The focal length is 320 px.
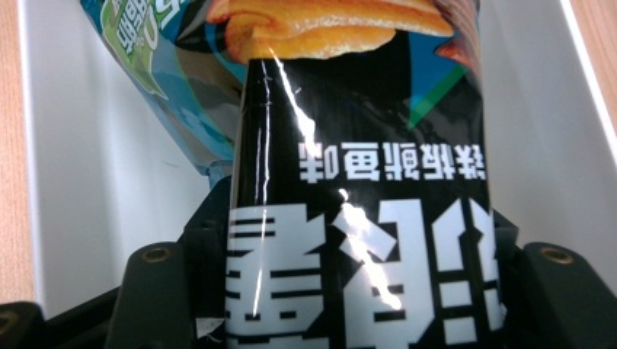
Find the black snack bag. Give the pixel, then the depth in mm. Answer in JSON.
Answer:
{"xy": [357, 218], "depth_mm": 61}

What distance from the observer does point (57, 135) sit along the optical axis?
0.128m

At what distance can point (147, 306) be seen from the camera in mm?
57

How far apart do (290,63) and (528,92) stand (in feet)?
0.403

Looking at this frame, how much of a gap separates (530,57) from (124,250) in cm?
19.7

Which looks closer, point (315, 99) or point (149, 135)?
point (315, 99)

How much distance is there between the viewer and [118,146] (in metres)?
0.151

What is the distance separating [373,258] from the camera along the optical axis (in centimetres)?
6.1

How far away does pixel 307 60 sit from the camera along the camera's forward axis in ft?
0.205

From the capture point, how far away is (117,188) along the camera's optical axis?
0.148m

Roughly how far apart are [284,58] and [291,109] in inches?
0.40

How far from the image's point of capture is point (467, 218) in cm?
6.4

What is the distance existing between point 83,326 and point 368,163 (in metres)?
0.071

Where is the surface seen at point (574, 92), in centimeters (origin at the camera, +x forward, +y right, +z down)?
(11.8, 10.0, -3.1)

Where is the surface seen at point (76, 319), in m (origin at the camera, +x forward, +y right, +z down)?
(0.068, -0.050, 0.032)

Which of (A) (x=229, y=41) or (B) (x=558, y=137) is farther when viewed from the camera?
(B) (x=558, y=137)

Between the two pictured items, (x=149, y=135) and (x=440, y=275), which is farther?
(x=149, y=135)

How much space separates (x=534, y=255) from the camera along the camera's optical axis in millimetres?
70
